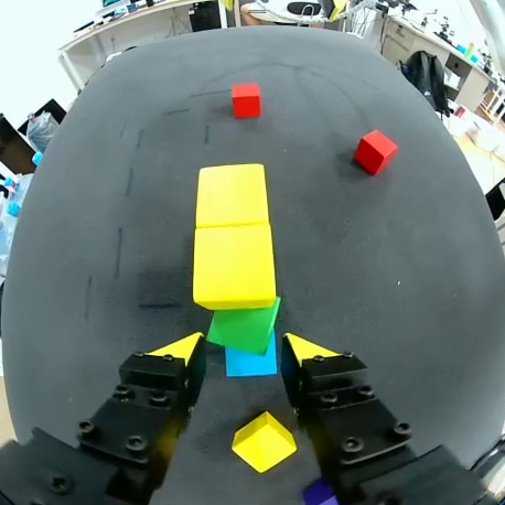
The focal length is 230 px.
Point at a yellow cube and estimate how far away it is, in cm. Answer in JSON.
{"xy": [233, 268], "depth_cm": 8.6}
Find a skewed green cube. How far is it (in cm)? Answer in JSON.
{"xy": [245, 331], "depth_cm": 10.6}
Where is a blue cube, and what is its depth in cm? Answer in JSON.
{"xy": [243, 364], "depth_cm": 12.6}
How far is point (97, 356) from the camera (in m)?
0.158
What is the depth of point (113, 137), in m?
0.248
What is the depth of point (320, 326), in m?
0.160
